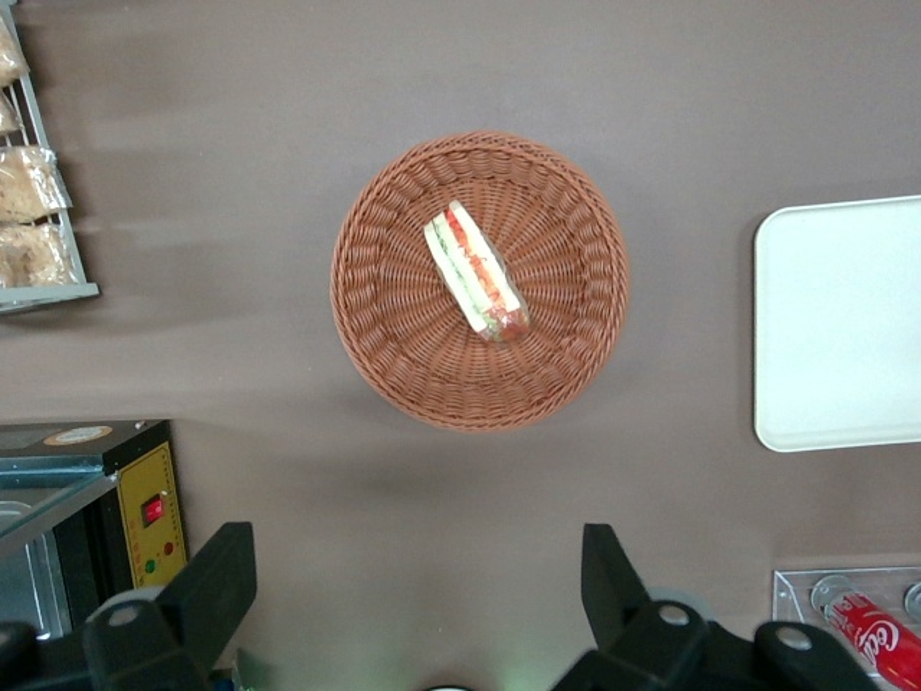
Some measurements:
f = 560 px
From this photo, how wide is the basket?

29.2 cm

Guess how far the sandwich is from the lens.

50.2 cm

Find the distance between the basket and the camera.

58.8 cm

